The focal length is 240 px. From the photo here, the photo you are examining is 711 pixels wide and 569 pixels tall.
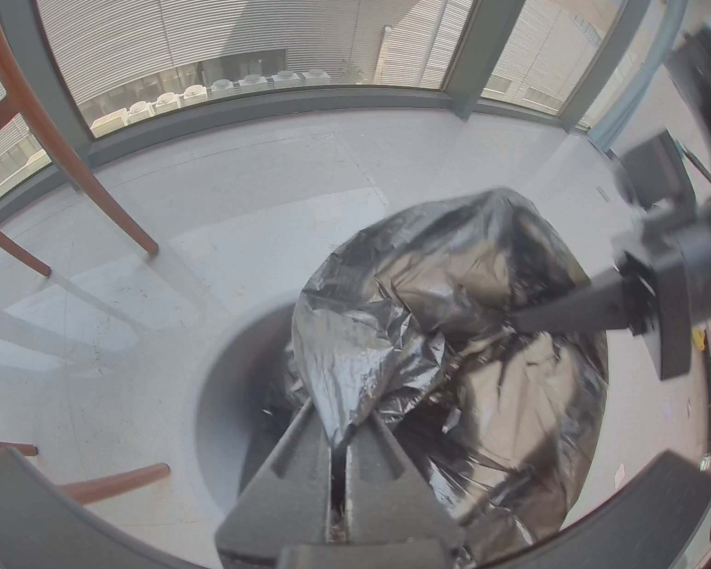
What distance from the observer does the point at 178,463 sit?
0.886 ft

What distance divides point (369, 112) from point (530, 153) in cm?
82.2

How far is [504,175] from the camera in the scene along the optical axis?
0.751 meters

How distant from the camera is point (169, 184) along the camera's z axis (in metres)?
0.465

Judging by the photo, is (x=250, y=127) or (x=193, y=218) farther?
(x=250, y=127)

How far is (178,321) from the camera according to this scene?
36.1 centimetres

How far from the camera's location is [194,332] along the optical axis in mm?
362

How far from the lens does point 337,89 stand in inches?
26.64

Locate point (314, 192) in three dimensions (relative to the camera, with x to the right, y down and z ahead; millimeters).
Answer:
(-96, -219, 538)

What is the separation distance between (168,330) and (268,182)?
39.6 cm

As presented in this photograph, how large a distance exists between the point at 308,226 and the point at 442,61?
970 millimetres

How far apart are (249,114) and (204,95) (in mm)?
167

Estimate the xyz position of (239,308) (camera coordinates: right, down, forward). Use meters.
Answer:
(-0.208, 0.046, 0.399)

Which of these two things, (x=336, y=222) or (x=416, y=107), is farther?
(x=416, y=107)

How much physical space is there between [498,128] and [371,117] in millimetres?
705

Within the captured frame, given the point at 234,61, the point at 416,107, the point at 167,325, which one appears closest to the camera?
the point at 167,325

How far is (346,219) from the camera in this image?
52.5cm

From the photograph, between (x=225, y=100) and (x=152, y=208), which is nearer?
(x=152, y=208)

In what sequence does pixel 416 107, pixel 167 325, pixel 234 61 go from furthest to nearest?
1. pixel 416 107
2. pixel 234 61
3. pixel 167 325

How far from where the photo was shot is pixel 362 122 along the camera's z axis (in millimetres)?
699

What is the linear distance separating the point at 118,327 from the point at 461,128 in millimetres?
1258

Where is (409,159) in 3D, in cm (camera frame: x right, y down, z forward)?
(17.1, -37.2, 66.2)

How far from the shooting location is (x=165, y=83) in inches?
16.43
